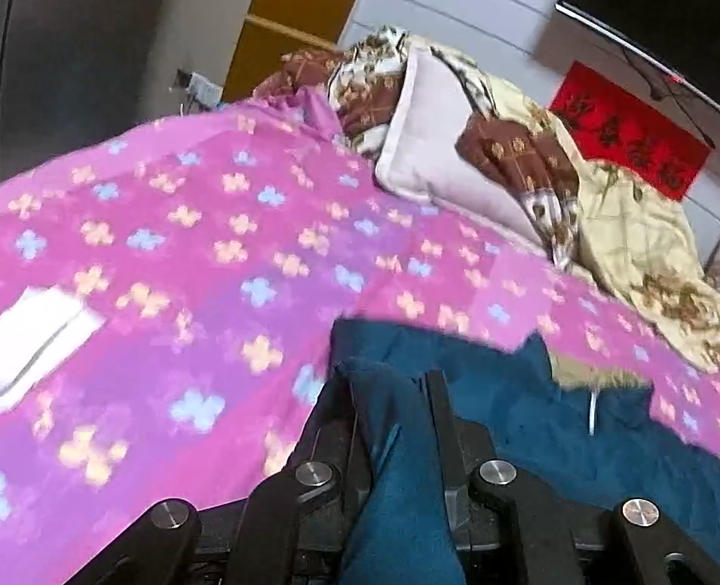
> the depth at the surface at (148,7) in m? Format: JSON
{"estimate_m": 1.075}
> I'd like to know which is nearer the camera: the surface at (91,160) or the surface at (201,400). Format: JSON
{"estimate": "surface at (201,400)"}
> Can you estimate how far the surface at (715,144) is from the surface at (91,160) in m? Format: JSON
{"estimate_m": 1.501}
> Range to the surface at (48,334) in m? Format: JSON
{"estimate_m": 0.330}
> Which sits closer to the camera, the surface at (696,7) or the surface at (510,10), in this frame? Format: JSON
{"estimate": "surface at (696,7)"}
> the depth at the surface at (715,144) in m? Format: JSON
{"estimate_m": 1.018}
